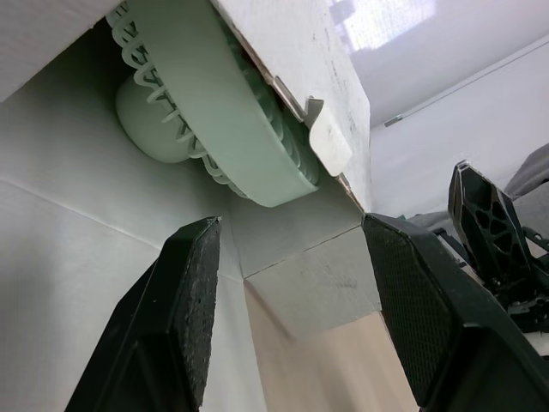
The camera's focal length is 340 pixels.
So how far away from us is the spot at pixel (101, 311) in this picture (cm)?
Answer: Around 10.3 centimeters.
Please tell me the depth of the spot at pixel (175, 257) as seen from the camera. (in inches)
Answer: Around 3.0 inches.
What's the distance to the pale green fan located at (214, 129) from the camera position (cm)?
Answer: Around 12.1 centimeters.
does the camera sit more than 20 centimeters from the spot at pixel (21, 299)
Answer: No.
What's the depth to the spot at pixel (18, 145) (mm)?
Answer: Around 103 millimeters.
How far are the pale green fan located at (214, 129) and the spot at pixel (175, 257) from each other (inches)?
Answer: Around 2.4 inches.
